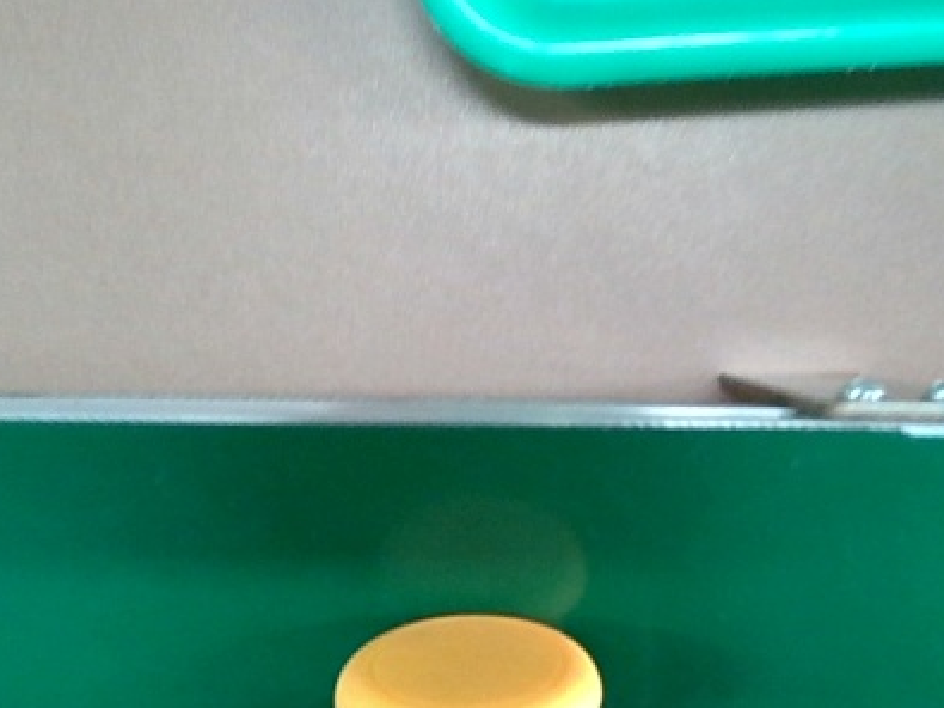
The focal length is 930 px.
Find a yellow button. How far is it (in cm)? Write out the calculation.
Location: (462, 697)
Endpoints: (335, 699), (601, 699)
Apparent size = 601 - 335 = 266 px
Real size: about 4.0 cm
Distance from the camera = focal length * real size / apparent size = 930 * 4.0 / 266 = 14.0 cm
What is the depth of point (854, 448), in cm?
14.7
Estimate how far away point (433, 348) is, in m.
0.215
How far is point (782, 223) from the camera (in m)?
0.211
